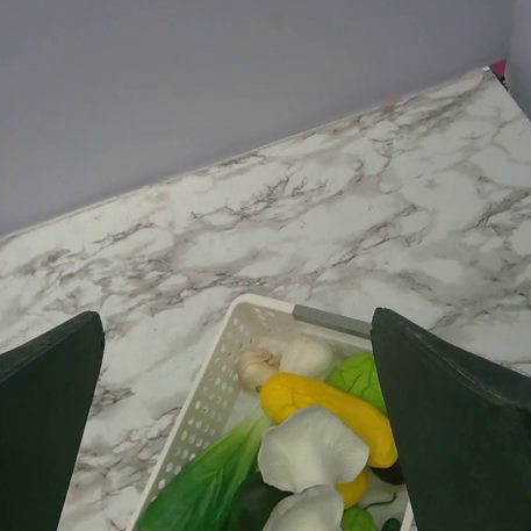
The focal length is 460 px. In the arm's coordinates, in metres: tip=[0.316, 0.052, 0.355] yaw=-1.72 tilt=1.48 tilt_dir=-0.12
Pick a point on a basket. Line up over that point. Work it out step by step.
Basket: pixel (210, 399)
Spot straight below the gripper: (343, 459)
Error right in the image ≈ -0.131 m
Error up in the image ≈ 0.077 m
Image right, in the arm's axes = (cos(yaw), sin(yaw)) = (cos(-1.72), sin(-1.72)) = (-0.149, -0.989)
Image up, in the arm's axes = (-sin(yaw), cos(yaw)) = (0.989, -0.149)
Move = error right * image right + error up * image up = -0.131 * (-0.149, -0.989) + 0.077 * (0.989, -0.149) = (0.096, 0.118) m
Target = tip + move = (0.316, 0.052) + (0.096, 0.118) = (0.412, 0.170) m
Distance to move = sqrt(0.096^2 + 0.118^2) = 0.152 m
Lined up before the move (within 0.02 m)? 0.152 >= 0.02, so no
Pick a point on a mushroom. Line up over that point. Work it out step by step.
Mushroom: pixel (311, 445)
Spot straight below the gripper: (343, 459)
Error right in the image ≈ -0.021 m
Error up in the image ≈ 0.009 m
Image right, in the arm's axes = (cos(yaw), sin(yaw)) = (cos(-1.72), sin(-1.72)) = (-0.149, -0.989)
Image up, in the arm's axes = (-sin(yaw), cos(yaw)) = (0.989, -0.149)
Move = error right * image right + error up * image up = -0.021 * (-0.149, -0.989) + 0.009 * (0.989, -0.149) = (0.012, 0.019) m
Target = tip + move = (0.316, 0.052) + (0.012, 0.019) = (0.328, 0.071) m
Distance to move = sqrt(0.012^2 + 0.019^2) = 0.022 m
Lined up before the move (within 0.02 m)? 0.022 >= 0.02, so no
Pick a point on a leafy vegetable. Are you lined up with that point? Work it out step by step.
Leafy vegetable: pixel (205, 492)
Spot straight below the gripper: (343, 459)
Error right in the image ≈ -0.124 m
Error up in the image ≈ -0.010 m
Image right, in the arm's axes = (cos(yaw), sin(yaw)) = (cos(-1.72), sin(-1.72)) = (-0.149, -0.989)
Image up, in the arm's axes = (-sin(yaw), cos(yaw)) = (0.989, -0.149)
Move = error right * image right + error up * image up = -0.124 * (-0.149, -0.989) + (-0.010) * (0.989, -0.149) = (0.009, 0.124) m
Target = tip + move = (0.316, 0.052) + (0.009, 0.124) = (0.325, 0.176) m
Distance to move = sqrt(0.009^2 + 0.124^2) = 0.124 m
Lined up (within 0.02 m)? 0.124 >= 0.02, so no
